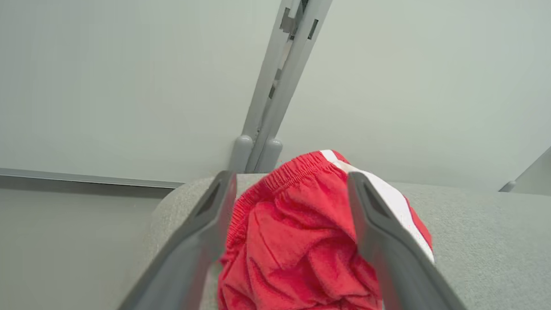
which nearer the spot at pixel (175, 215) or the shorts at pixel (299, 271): The shorts at pixel (299, 271).
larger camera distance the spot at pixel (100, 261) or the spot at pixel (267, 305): The spot at pixel (100, 261).
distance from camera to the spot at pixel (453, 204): 43.6 centimeters.
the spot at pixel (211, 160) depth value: 64.7 centimeters.
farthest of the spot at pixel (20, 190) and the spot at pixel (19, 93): The spot at pixel (20, 190).
